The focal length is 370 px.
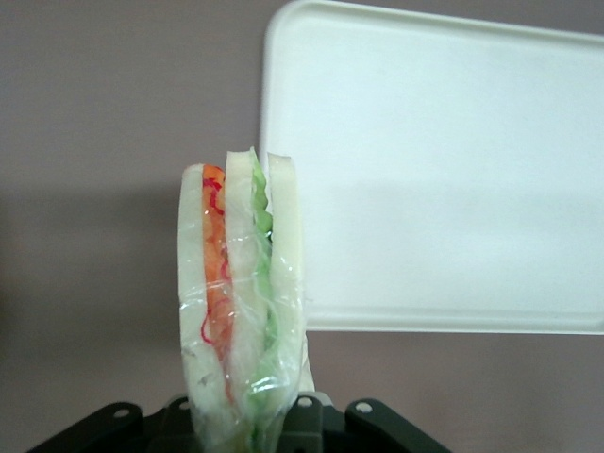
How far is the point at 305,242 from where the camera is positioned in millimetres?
316

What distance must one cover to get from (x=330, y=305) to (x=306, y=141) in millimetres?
146

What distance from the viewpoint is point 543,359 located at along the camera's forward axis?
1.226ft

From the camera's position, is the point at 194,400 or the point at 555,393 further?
the point at 555,393

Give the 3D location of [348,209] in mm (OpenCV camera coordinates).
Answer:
(38, -18, 315)

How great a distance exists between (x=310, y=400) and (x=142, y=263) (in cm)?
24.1

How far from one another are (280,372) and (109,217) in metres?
0.244

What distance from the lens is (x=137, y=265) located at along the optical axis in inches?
12.18

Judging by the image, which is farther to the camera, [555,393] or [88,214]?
[555,393]

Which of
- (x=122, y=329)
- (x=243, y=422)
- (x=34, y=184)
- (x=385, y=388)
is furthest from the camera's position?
(x=385, y=388)

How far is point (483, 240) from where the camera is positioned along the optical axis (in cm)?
33.6

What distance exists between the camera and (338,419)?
4.36 inches

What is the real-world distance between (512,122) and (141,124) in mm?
311

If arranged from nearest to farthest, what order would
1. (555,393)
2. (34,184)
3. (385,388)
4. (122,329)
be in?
(34,184)
(122,329)
(385,388)
(555,393)

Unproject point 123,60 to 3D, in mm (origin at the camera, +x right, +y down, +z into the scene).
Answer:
(-137, -129, 275)

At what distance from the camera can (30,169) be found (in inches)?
11.20

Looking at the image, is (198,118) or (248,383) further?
(198,118)

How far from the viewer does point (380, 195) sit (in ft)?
1.037

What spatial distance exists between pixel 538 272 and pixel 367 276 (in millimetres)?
170

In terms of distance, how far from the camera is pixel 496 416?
383 mm

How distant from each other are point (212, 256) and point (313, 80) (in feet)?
0.695

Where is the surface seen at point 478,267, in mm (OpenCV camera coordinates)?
(163, 34, 342)

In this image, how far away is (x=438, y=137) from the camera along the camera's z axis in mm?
311
